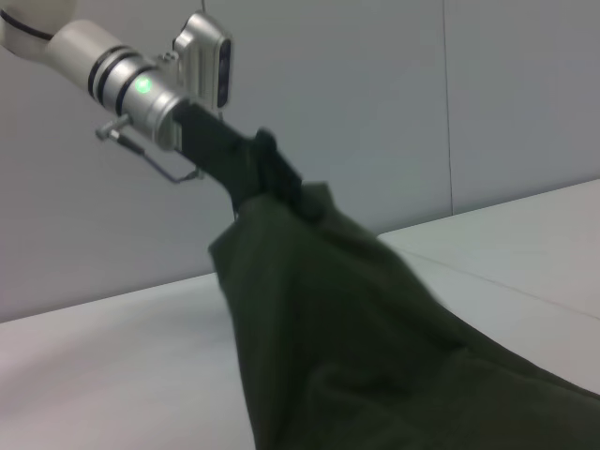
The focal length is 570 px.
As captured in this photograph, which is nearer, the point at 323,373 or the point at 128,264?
the point at 323,373

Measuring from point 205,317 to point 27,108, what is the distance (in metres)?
0.341

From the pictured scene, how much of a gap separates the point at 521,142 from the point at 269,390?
79.9 cm

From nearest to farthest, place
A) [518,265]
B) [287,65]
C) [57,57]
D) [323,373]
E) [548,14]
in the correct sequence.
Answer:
[323,373] → [57,57] → [518,265] → [287,65] → [548,14]

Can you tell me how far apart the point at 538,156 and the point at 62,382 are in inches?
34.53

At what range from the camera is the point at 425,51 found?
0.914 meters

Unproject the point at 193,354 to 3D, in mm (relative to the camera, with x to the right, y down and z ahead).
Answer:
(-111, 126, 562)

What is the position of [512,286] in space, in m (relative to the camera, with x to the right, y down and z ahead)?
(0.231, 0.067, 0.640)

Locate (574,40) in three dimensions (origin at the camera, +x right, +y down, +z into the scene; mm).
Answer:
(478, -332, 1023)

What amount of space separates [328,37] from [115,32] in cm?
30.0

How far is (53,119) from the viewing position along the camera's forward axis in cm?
72.0

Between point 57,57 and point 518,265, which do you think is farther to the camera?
point 518,265

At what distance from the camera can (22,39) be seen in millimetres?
484

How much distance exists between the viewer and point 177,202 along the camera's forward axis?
798 millimetres

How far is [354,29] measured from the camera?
0.858 m

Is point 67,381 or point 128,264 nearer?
point 67,381

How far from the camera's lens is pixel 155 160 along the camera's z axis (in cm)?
77.9

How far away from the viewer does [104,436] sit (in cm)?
43.9

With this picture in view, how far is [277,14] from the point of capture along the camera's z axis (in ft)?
2.651

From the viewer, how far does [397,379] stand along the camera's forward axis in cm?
42.4

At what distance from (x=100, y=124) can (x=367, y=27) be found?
1.363 ft

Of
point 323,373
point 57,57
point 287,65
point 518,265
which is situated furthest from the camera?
point 287,65

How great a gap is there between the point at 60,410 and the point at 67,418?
20mm
